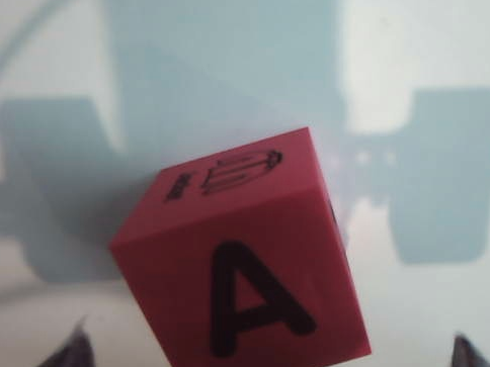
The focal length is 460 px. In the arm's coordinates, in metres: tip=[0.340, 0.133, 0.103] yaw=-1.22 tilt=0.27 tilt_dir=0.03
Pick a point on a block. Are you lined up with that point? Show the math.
Block: at (229, 252)
Going straight down, the gripper lands at: (270, 309)
Gap right in the image ≈ -0.009 m
Gap up in the image ≈ 0.015 m
Image right, in the arm's axes = (cos(yaw), sin(yaw)) = (cos(-1.22), sin(-1.22)) = (0.344, -0.939)
Image up, in the arm's axes = (-sin(yaw), cos(yaw)) = (0.939, 0.344)
Move = gap right * image right + gap up * image up = -0.009 * (0.344, -0.939) + 0.015 * (0.939, 0.344) = (0.011, 0.014) m
Target = tip + move = (0.340, 0.133) + (0.011, 0.014) = (0.351, 0.147) m
Distance to move = sqrt(0.011^2 + 0.014^2) = 0.018 m
Lined up (within 0.02 m)? 0.018 < 0.02, so yes
